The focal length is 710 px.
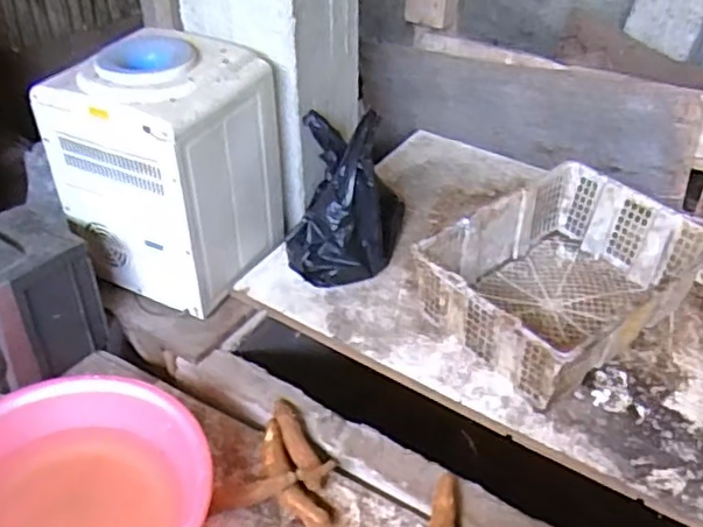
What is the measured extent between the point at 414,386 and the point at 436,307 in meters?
0.151

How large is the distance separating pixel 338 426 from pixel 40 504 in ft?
1.545

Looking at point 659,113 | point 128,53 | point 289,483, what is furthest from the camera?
point 659,113

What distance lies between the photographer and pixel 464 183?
1743 millimetres

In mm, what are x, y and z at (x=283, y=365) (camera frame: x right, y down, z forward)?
(-132, 200, 1399)

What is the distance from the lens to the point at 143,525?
1.089m

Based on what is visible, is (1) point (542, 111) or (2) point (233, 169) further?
(1) point (542, 111)

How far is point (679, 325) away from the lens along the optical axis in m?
1.364

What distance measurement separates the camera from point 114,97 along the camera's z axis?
1.185m

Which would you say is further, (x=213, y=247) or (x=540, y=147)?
(x=540, y=147)

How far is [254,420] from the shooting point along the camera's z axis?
1.237 m

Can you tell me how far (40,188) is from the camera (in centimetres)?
156.9

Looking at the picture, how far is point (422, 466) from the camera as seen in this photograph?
113.1 centimetres

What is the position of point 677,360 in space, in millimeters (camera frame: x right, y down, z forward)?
(587, 175, 1288)

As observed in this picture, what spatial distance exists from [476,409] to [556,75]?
0.836 meters

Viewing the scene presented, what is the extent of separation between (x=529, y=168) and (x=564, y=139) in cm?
11.1

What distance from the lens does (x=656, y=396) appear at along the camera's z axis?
122.8 cm

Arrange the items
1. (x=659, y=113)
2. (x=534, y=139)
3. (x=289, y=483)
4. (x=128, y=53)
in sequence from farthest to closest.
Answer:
(x=534, y=139) > (x=659, y=113) > (x=128, y=53) > (x=289, y=483)

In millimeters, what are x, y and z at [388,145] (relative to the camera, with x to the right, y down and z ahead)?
(103, -327, 1975)

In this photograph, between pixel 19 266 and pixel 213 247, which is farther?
pixel 213 247

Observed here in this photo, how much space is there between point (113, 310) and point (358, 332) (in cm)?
49.1

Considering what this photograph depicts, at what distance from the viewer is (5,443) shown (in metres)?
1.073

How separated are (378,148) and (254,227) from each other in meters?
0.655
